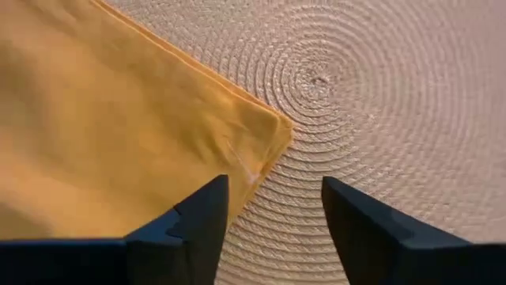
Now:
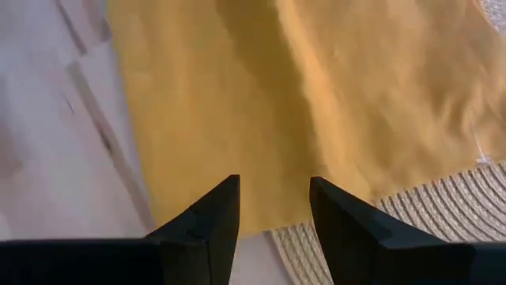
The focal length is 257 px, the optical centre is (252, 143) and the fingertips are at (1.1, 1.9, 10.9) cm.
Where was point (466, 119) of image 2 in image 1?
[222, 147]
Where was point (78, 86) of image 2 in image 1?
out of view
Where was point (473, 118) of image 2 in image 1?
[229, 142]
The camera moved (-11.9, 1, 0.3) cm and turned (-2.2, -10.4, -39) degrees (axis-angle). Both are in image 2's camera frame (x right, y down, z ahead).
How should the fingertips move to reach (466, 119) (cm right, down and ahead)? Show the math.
Same point in image 1: (222, 147)
Lens distortion: small
With the camera's turn undone = (222, 147) rotated by (2.2, 10.4, 39) degrees = (273, 133)
Parallax in x = 273 - 466 = -193 px
Pixels from centre = 273 - 252 = 21 px
Depth = (focal length × move right - pixels from centre × move ahead) / parallax = (257 × (-11.9) - 21 × 0.3) / (-193) = (-3058.3 - 6.3) / (-193) = -3064.6 / (-193) = 15.9 cm
Right of the camera ≈ 13.4 cm
Down from the camera ≈ -1.5 cm
From the fingertips = (right, down, depth) - fingertips = (13.4, -1.5, 15.9) - (1.1, 1.9, 10.9) = (12.3, -3.4, 5.0) cm
Between the fingers? no
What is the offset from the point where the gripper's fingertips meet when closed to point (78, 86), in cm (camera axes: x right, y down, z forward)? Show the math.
Same point in image 1: out of view, so can't triangulate
Estimated depth ≈ 18.2 cm
Right of the camera ≈ -12.5 cm
Down from the camera ≈ -4.1 cm
From the fingertips = (right, down, depth) - fingertips = (-12.5, -4.1, 18.2) - (1.1, 1.9, 10.9) = (-13.6, -6.0, 7.3) cm
Between the fingers? no
